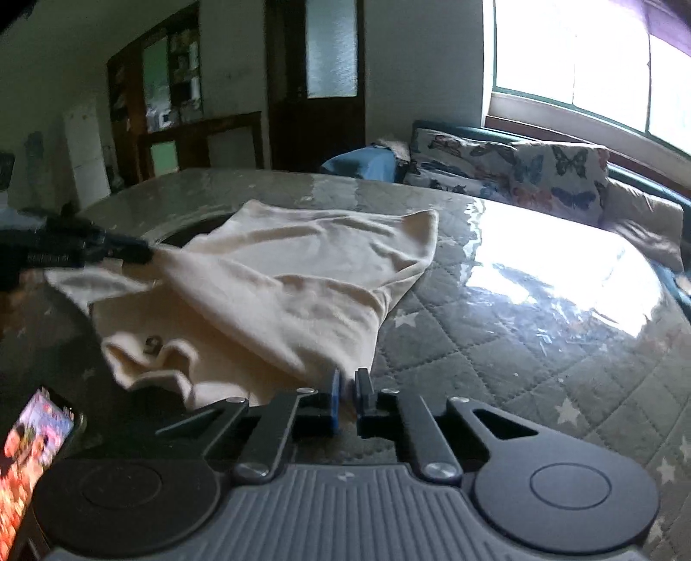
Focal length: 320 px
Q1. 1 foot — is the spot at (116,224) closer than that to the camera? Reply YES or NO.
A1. NO.

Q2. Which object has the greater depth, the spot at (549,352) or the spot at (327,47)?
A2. It would be the spot at (327,47).

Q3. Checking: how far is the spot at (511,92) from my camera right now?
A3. Around 6.3 feet.

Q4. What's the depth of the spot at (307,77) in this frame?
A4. Close to 7.3 feet.

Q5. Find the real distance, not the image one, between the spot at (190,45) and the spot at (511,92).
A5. Best guess: 10.3 feet.

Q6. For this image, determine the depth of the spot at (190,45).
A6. The camera is 7.3 feet from the spot at (190,45).

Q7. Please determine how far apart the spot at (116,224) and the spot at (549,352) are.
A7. 2.2 feet

